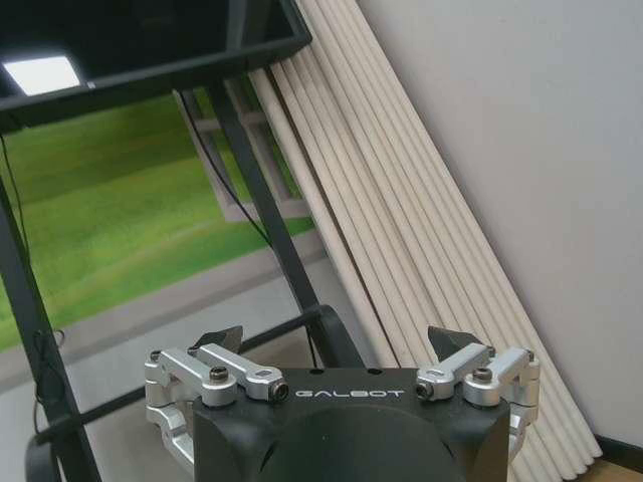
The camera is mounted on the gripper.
From the camera, how far is the spot at (267, 263)?
Options: 98.9 cm | 61.8 cm
Answer:
98.9 cm
Need depth of the spot at (202, 264) from the camera.
Options: 162.6 cm | 95.8 cm
Answer:
95.8 cm
Find the distance between the spot at (33, 17) and the camera.
Options: 112.6 cm | 75.6 cm
Answer:
75.6 cm
how far away is the spot at (537, 274) from the camera in this shot
Options: 88.3 cm | 42.9 cm | 61.6 cm | 29.9 cm
Answer:
88.3 cm
I want to know how far the spot at (354, 273) is from the camera.
Options: 42.9 cm | 88.1 cm
Answer:
88.1 cm
